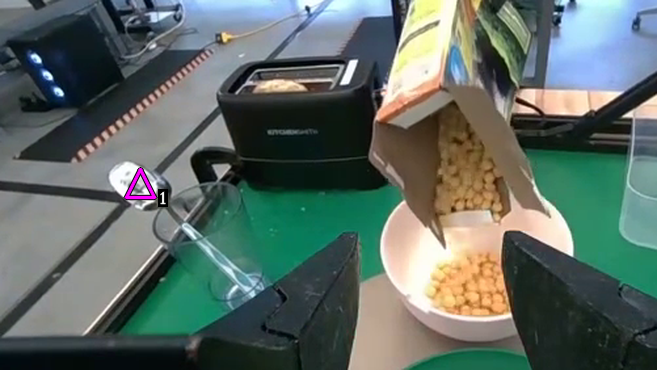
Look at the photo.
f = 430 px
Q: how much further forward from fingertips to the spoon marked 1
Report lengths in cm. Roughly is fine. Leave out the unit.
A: 29
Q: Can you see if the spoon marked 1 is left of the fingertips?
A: Yep
